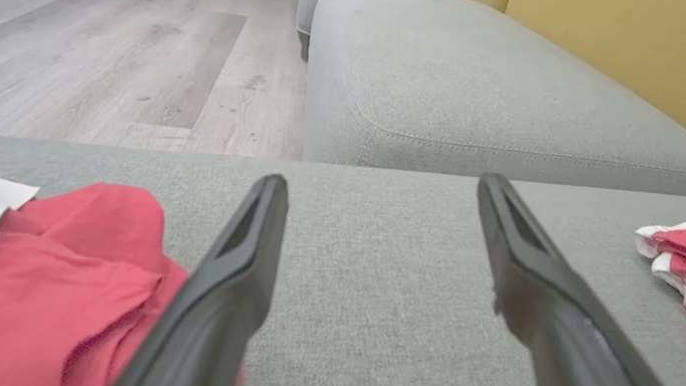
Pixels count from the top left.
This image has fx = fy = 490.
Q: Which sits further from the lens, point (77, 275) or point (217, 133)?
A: It's point (217, 133).
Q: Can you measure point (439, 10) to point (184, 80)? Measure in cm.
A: Estimated: 75.6 centimeters.
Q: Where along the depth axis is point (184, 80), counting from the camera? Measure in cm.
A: It's roughly 140.5 centimeters from the lens.
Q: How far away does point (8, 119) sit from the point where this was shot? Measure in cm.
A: That's 105.4 centimeters.
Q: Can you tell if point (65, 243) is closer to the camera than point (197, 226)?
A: Yes.
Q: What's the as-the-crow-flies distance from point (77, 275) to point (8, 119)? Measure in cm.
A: approx 109.8 centimeters
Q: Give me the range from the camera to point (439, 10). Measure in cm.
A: That's 108.1 centimeters.
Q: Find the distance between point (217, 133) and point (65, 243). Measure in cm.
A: Roughly 101.3 centimeters in a straight line.
